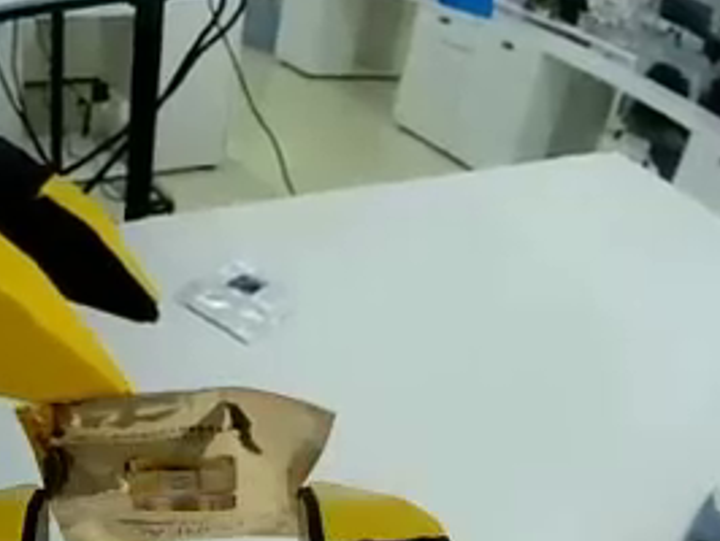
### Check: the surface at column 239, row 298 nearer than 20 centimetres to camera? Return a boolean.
false

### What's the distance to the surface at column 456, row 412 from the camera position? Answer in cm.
about 33.8 centimetres

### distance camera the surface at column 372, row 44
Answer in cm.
about 377.2 centimetres

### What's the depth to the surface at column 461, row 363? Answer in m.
about 0.379 metres

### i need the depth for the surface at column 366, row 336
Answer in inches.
about 14.7 inches

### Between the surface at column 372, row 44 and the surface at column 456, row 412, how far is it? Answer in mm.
about 3798 millimetres

